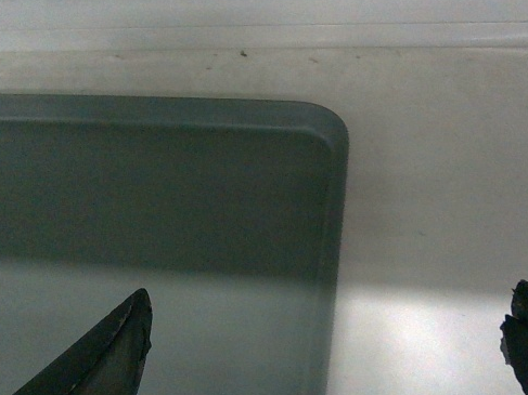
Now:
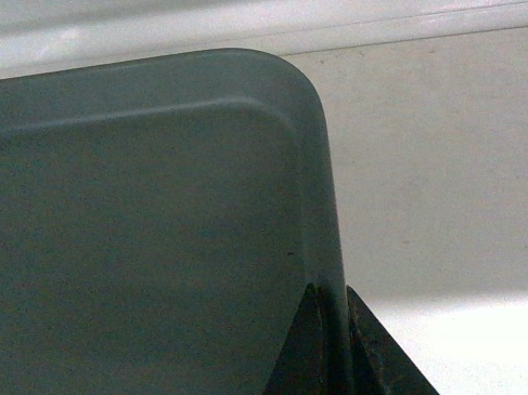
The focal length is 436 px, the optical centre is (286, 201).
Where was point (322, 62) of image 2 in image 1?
[358, 57]
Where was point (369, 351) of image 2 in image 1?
on the gripper
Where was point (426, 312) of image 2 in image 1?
[435, 304]
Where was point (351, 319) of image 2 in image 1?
on the gripper
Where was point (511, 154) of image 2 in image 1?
out of view
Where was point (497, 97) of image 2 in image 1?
out of view
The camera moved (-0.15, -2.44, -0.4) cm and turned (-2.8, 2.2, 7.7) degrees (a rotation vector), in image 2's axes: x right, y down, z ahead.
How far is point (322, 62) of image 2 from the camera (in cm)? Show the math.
In image 1: (358, 57)
Lens distortion: small
With the camera's turn undone = (358, 57) rotated by (2.8, -2.2, -7.7) degrees = (320, 26)
Shift in y = 26 - 62 = -36 px
Pixels from centre = 26 - 201 = -175 px
Depth = (focal length * move down - pixels from centre * move ahead) / shift = (436 * (-2.44) - (-175) * (-0.4)) / (-36) = (-1063.84 - 70) / (-36) = -1133.84 / (-36) = 31.5 cm
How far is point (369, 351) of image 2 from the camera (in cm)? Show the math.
In image 1: it moves with the camera, so can't triangulate
Depth ~ 7.7 cm
